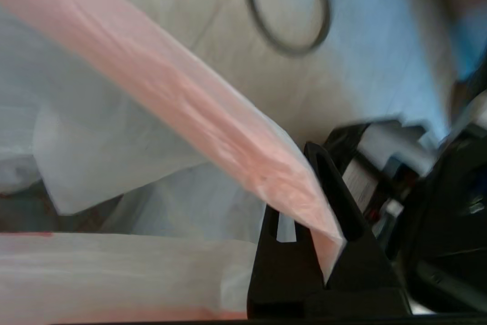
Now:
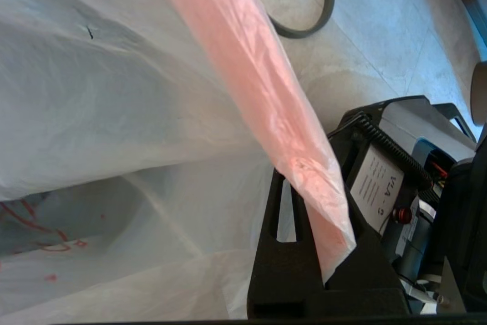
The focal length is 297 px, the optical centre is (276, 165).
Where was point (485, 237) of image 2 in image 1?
[424, 237]
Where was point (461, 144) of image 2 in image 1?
[426, 158]
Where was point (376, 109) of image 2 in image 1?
[358, 129]
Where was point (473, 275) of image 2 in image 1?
[413, 263]
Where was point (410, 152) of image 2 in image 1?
[384, 165]
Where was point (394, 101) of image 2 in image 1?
[373, 124]
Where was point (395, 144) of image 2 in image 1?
[370, 159]
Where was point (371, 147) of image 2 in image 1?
[352, 161]
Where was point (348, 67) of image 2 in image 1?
[339, 81]
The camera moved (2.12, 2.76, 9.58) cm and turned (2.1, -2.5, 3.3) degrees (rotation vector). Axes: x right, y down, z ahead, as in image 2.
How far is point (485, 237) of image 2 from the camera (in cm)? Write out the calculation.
In image 1: (424, 237)
Lens distortion: small
Corrected for the turn = (424, 237) rotated by (-2.1, 2.5, -3.3) degrees = (446, 241)
Disparity in x = 446 − 485 = -39 px
Pixels from centre = 446 − 276 = 170 px
Depth = (focal length × move right − pixels from centre × move ahead) / disparity = (297 × 2.12 − 170 × 9.58) / (-39) = (629.64 − 1628.6) / (-39) = -998.96 / (-39) = 25.6 cm
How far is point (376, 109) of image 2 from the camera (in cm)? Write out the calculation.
In image 1: (358, 129)
Lens distortion: small
Corrected for the turn = (358, 129) rotated by (-2.1, 2.5, -3.3) degrees = (370, 135)
Disparity in y = 135 − 109 = 26 px
Pixels from centre = 135 − 165 = -30 px
Depth = (focal length × move down − pixels from centre × move ahead) / disparity = (297 × 2.76 − (-30) × 9.58) / 26 = (819.72 − (-287.4)) / 26 = 1107.12 / 26 = 42.6 cm
